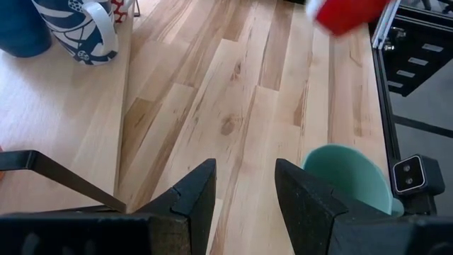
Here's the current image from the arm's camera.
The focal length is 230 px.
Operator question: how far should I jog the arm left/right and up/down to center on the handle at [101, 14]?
6.0 inches to the left, 3.5 inches up
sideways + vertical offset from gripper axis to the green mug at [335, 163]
4.3 inches to the right, 2.7 inches down
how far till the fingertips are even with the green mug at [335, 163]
5.2 inches
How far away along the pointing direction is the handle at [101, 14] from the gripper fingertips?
7.3 inches
